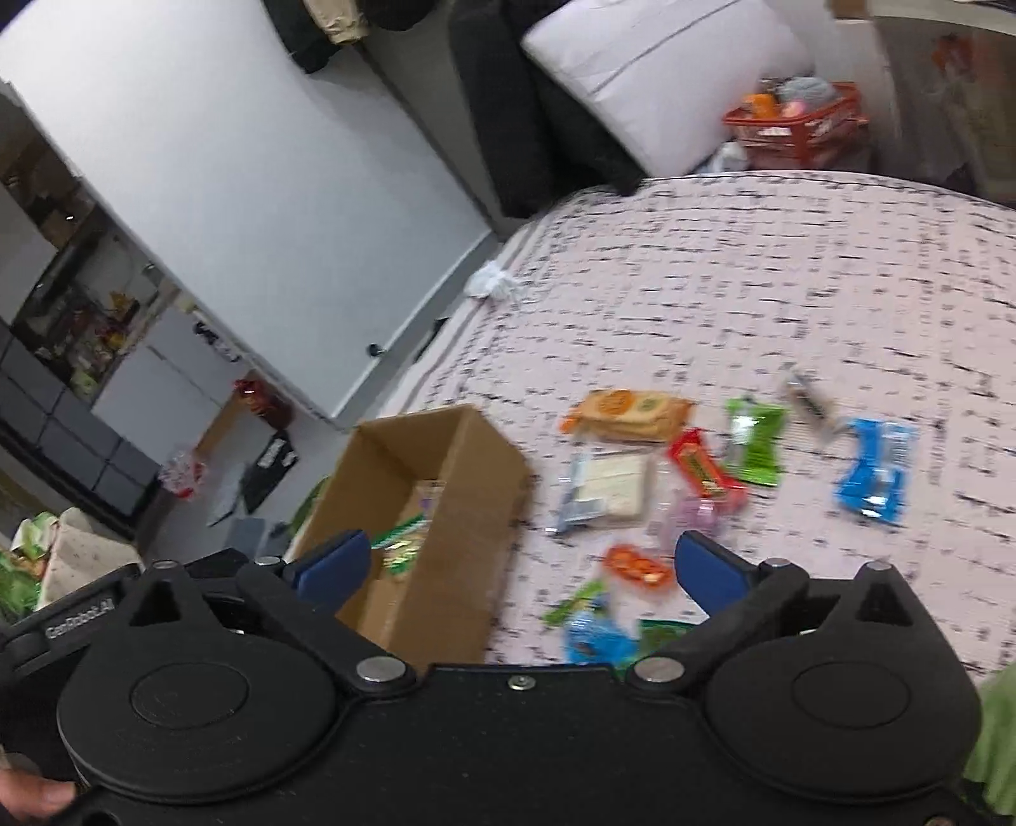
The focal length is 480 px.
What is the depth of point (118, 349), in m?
1.88
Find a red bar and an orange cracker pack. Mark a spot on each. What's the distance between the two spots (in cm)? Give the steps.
Red bar: pixel (701, 470), depth ≈ 30.1 cm
Orange cracker pack: pixel (626, 413), depth ≈ 35.6 cm
Difference in the image plane ≈ 5.6 cm
Depth difference = 35.6 - 30.1 = 5.5 cm
Straight-line distance = √(difference in the image plane² + depth difference²) = √(5.6² + 5.5²) = 7.8 cm
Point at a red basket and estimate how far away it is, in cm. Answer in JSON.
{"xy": [796, 124], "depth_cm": 39.2}
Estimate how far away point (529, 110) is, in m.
0.54
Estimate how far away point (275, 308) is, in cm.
127.8
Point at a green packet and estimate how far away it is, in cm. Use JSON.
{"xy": [752, 438], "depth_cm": 28.1}
